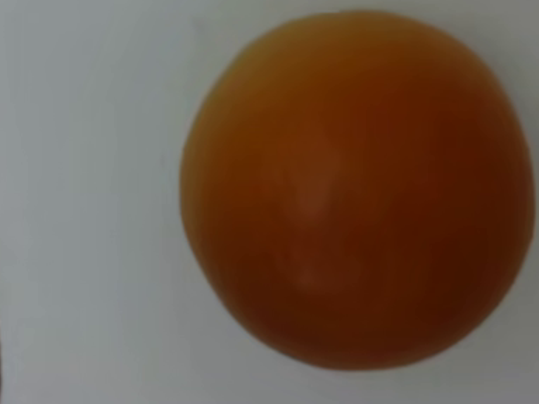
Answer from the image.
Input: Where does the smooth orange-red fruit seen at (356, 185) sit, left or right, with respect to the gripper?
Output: right
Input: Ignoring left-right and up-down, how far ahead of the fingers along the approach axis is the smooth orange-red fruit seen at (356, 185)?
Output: around 2.1 cm
